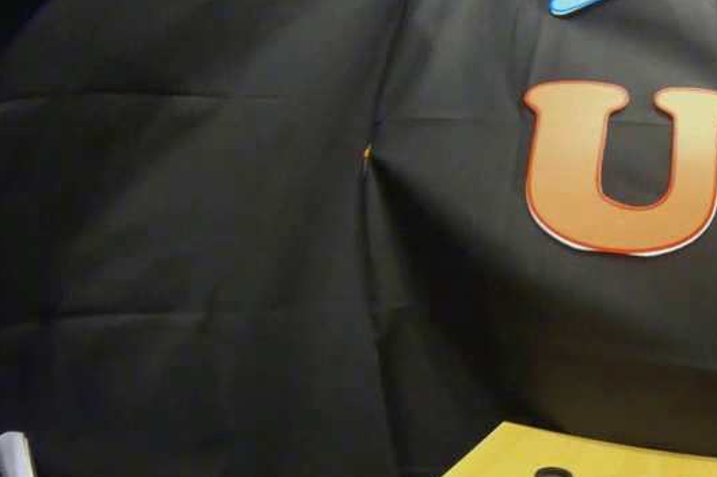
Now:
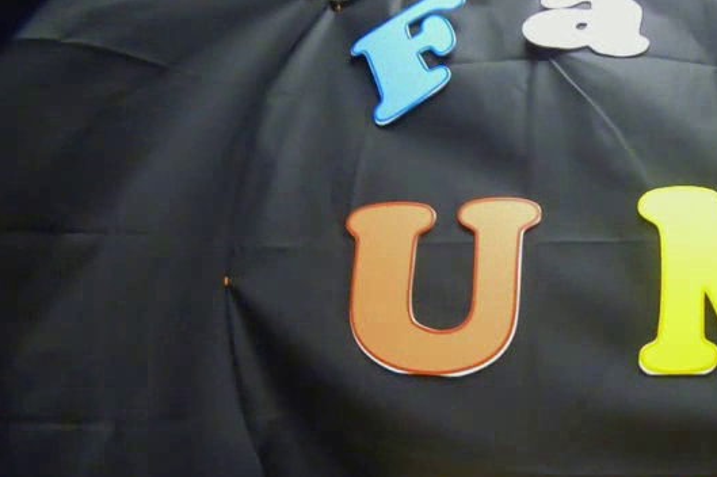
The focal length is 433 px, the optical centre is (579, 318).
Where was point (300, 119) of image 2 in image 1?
[462, 7]
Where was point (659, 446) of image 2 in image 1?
out of view
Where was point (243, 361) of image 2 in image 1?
[372, 238]
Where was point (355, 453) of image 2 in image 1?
[502, 343]
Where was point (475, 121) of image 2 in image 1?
[665, 20]
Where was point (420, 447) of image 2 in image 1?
[586, 337]
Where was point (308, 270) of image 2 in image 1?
[475, 141]
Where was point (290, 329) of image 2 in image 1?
[447, 200]
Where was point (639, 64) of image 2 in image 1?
out of view
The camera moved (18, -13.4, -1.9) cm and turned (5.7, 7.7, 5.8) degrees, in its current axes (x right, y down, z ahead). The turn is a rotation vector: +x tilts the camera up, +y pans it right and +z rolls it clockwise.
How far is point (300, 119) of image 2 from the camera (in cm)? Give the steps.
Match in image 1: (462, 7)
Lens distortion: too large to triangulate
Depth by eye ≈ 63.3 cm
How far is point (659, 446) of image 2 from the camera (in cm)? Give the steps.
Match in image 1: out of view, so can't triangulate
Depth by eye ≈ 56.3 cm
